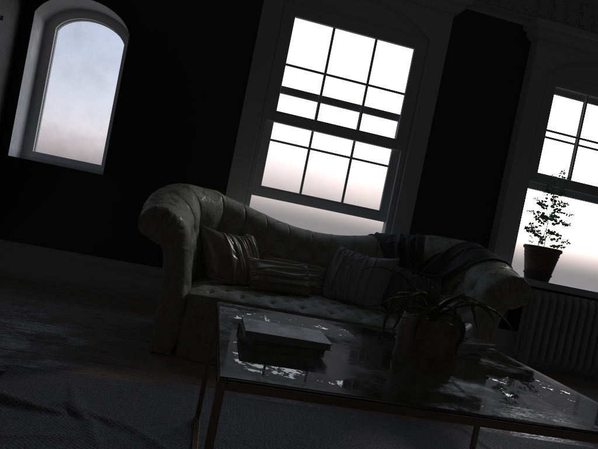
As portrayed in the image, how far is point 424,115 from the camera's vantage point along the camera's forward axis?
5.09 meters

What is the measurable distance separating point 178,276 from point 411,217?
2.66 m

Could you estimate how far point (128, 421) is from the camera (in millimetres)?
2267

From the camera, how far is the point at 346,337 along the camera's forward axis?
2219 millimetres

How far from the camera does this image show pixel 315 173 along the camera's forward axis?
5.07m

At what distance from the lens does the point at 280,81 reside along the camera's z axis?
193 inches

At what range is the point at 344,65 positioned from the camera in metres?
5.00

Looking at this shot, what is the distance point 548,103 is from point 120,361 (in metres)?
4.76

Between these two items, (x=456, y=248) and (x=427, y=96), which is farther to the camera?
(x=427, y=96)

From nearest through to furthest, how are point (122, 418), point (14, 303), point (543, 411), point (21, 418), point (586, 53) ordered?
point (543, 411), point (21, 418), point (122, 418), point (14, 303), point (586, 53)

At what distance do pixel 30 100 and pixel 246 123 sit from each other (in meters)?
2.07

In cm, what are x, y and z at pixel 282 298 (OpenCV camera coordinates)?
(-12, 46, 373)

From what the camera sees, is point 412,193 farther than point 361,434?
Yes

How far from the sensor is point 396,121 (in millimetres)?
5110

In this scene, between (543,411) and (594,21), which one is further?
(594,21)

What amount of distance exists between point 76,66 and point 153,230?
2.67 m

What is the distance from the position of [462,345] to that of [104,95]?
14.1 feet

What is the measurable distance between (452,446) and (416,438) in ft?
0.62

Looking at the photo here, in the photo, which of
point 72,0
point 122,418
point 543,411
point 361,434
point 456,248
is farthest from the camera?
point 72,0

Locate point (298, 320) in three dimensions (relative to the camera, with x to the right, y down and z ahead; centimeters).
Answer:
(0, 39, 240)

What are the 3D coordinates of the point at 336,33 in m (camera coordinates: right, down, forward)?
(0.36, -1.93, 4.97)

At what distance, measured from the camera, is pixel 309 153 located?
16.5 ft

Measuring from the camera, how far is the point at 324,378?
61.2 inches
